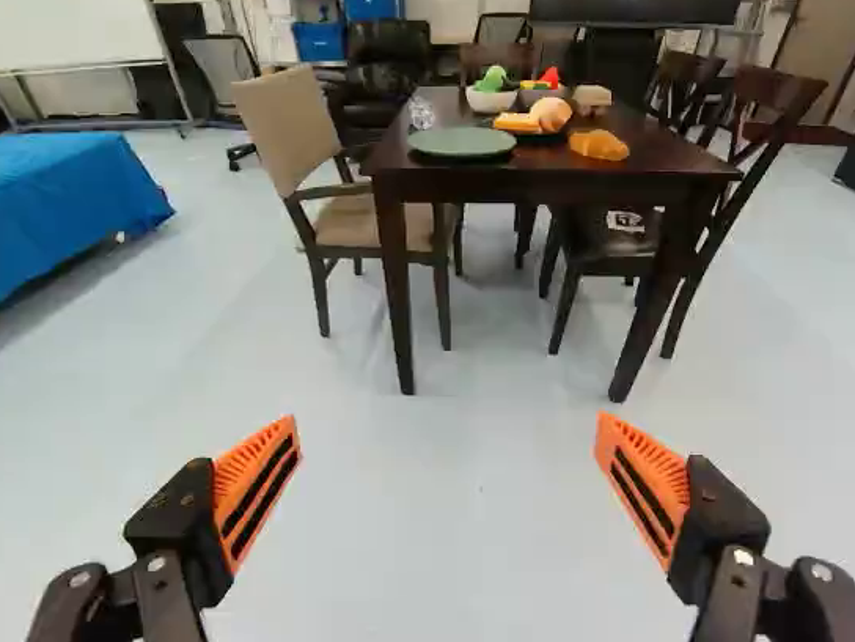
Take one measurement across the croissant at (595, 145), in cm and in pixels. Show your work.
Physical size ≈ 11.8 cm
Edges: (568, 145), (626, 145)
Size in pixels = 626 − 568 = 58 px
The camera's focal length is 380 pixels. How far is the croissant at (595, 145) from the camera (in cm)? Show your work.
Depth = focal length × physical size / size in pixels = 380 × 11.8 / 58 = 77.3 cm
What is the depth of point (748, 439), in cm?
107.2
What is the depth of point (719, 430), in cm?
109.4
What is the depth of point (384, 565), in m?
0.822
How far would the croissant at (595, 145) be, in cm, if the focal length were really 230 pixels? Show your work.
Depth = focal length × physical size / size in pixels = 230 × 11.8 / 58 = 46.8 cm
